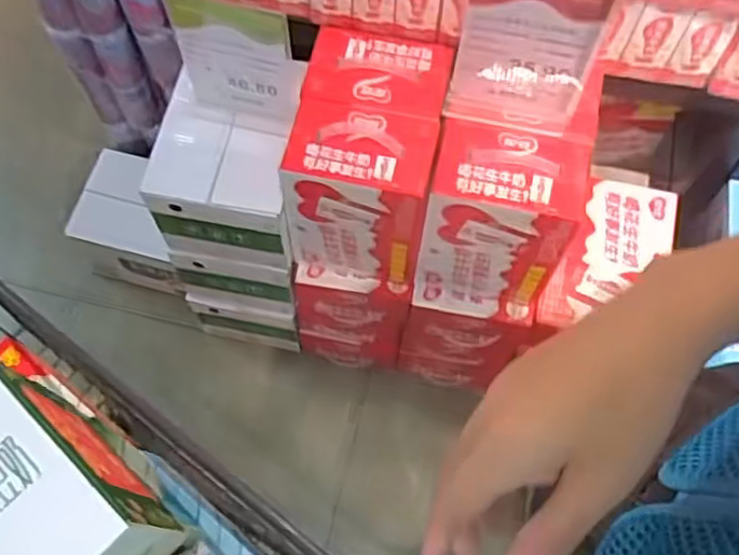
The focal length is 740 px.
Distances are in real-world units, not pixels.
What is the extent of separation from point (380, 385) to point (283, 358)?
0.644ft

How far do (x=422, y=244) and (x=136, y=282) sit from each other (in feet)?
2.43

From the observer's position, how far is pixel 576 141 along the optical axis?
3.127 ft

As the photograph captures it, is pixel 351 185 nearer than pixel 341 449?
Yes

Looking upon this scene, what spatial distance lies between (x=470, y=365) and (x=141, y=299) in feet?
2.22

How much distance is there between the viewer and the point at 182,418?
1320mm

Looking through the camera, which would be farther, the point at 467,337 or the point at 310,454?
the point at 310,454

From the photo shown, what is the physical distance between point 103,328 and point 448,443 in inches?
27.16

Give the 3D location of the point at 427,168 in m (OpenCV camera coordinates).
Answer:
(0.071, -0.133, 0.918)

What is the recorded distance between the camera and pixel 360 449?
4.524ft

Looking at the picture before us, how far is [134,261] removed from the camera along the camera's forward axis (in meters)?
1.38

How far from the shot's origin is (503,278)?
1.07 metres

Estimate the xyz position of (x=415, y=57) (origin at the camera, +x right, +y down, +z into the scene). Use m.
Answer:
(0.060, -0.286, 0.982)

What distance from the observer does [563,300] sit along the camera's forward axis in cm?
116.9

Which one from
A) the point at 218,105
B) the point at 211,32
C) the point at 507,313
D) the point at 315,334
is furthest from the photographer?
the point at 315,334

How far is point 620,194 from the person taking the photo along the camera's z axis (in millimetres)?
1222

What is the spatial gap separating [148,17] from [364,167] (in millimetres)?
458

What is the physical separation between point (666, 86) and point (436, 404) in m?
0.69

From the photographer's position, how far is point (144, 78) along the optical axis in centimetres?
123.8

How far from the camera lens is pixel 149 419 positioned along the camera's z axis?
734mm

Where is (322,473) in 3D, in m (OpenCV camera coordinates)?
(-0.088, 0.363, 1.357)

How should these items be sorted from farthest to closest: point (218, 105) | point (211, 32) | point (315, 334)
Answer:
point (315, 334), point (218, 105), point (211, 32)

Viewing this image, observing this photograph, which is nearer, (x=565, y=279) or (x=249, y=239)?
(x=249, y=239)
